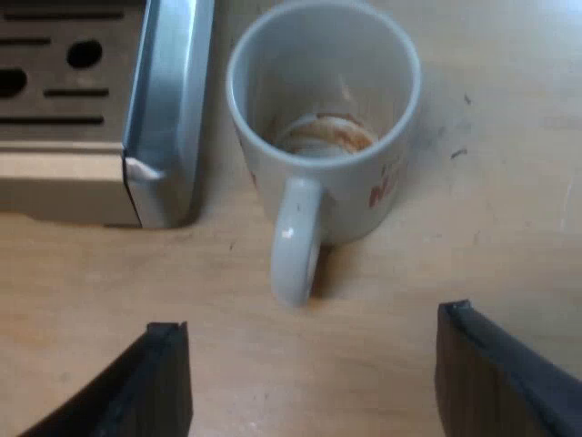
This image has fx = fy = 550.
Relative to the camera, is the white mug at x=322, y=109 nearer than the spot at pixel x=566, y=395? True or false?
False

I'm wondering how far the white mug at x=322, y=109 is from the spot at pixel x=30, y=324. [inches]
I'd say 7.8 in.

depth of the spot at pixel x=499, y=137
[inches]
The camera is 13.0 in from the spot at pixel x=499, y=137.

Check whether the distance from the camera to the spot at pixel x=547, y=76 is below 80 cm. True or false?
True

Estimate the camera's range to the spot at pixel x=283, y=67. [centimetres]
Estimated at 27.4 cm.

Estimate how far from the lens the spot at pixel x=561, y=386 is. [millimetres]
It's about 83 mm away.

